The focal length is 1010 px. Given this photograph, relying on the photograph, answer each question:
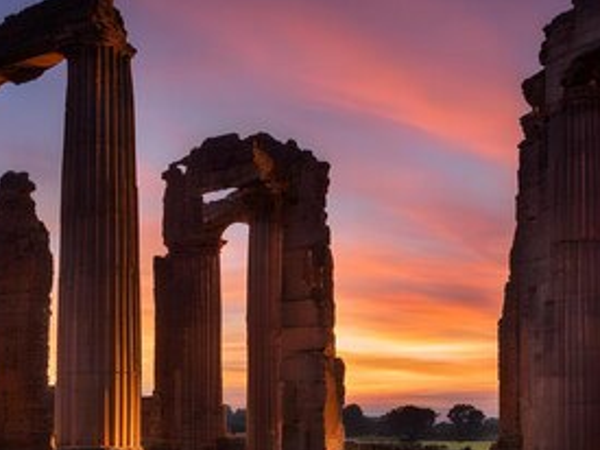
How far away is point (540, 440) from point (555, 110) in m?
5.95

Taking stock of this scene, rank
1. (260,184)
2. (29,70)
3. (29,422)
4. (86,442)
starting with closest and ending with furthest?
(86,442) → (29,70) → (260,184) → (29,422)

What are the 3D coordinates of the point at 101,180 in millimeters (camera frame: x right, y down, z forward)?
(-3151, -706, 15991)

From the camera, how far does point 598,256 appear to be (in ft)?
56.9

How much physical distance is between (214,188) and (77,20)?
10442mm

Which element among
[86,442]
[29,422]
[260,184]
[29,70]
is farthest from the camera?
[29,422]

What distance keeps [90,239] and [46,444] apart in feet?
58.8

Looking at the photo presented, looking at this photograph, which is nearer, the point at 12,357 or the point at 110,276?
the point at 110,276

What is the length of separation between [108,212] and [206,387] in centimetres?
1297

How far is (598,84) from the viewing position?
1766cm

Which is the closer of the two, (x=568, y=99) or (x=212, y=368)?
(x=568, y=99)

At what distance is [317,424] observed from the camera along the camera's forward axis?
802 inches

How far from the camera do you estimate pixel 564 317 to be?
17267 millimetres

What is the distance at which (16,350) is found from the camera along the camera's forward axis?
1254 inches

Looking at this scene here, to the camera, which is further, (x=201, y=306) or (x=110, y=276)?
(x=201, y=306)

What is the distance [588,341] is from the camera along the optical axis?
56.2ft

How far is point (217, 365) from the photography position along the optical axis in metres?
28.5

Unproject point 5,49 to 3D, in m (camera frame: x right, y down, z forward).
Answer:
(-5.21, -3.10, 17.89)

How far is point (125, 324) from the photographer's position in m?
15.8

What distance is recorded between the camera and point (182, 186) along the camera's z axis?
29092mm

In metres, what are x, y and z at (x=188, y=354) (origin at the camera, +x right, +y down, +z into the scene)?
(-3.17, 3.69, 28.55)

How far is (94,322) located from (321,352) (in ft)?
20.8

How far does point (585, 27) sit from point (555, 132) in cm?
184
